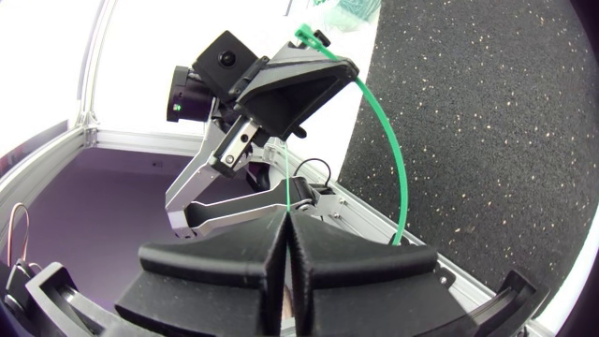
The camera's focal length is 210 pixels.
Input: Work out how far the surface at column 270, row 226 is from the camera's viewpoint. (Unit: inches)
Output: Depth: 3.1in.
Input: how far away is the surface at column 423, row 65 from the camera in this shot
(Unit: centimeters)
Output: 34.2cm.
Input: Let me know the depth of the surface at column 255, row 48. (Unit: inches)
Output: Maybe 27.6in.
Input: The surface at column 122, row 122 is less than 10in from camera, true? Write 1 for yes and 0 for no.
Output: 0
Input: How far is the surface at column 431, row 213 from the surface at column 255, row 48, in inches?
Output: ~29.2in
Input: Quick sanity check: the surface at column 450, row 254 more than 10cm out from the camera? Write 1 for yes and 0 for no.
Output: 1
